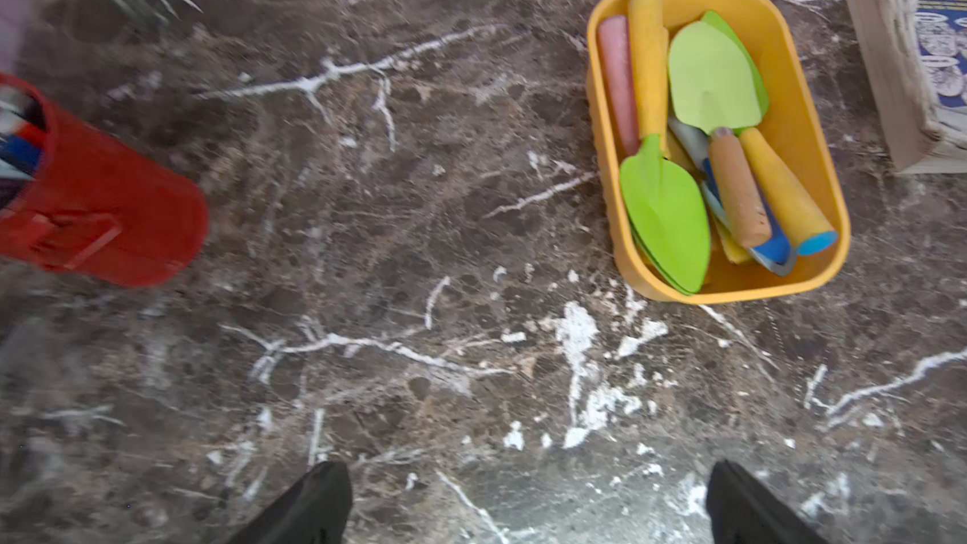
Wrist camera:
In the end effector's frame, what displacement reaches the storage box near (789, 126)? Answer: Should be 20.5 centimeters to the right, 4.2 centimeters up and 25.2 centimeters forward.
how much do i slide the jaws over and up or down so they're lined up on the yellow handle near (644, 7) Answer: Jog 9.2 centimeters to the right and 12.1 centimeters up.
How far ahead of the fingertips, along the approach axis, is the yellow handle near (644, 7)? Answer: 29.4 centimeters more.
